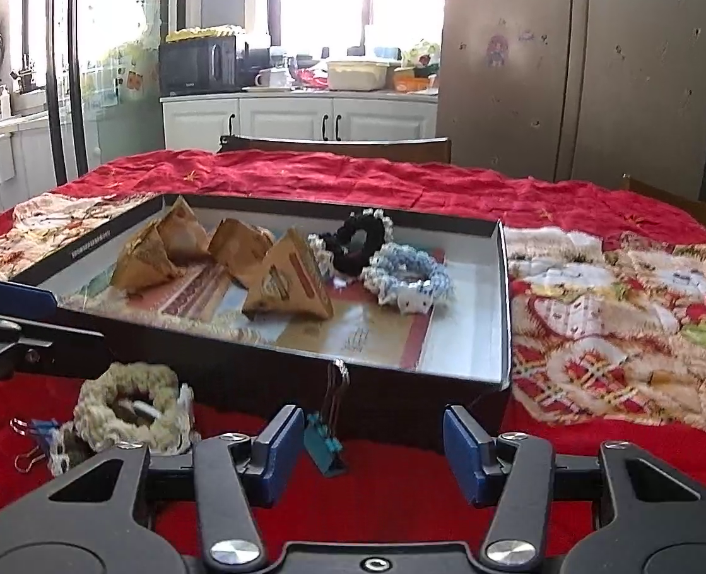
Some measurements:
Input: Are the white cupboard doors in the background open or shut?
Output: The white cupboard doors are shut.
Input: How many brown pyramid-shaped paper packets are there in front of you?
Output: There are four brown pyramid-shaped paper packets.
Input: Are the camera and pixel column 354, row 92 separated by more than 300 cm?
Output: No
Input: The teal binder clip seen at column 325, row 450 — depth?
Output: The teal binder clip seen at column 325, row 450 sits about 19.1 cm away.
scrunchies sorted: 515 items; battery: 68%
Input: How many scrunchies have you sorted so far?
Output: I have sorted 515 scrunchies so far.
Input: Camera distance of pixel column 5, row 147?
Output: About 223.0 cm.
Input: Pixel column 653, row 126 vs the cream scrunchie seen at column 132, row 403, which is nearer the lens?
Output: The cream scrunchie seen at column 132, row 403 is the nearer one.
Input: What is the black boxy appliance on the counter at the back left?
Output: A microwave oven
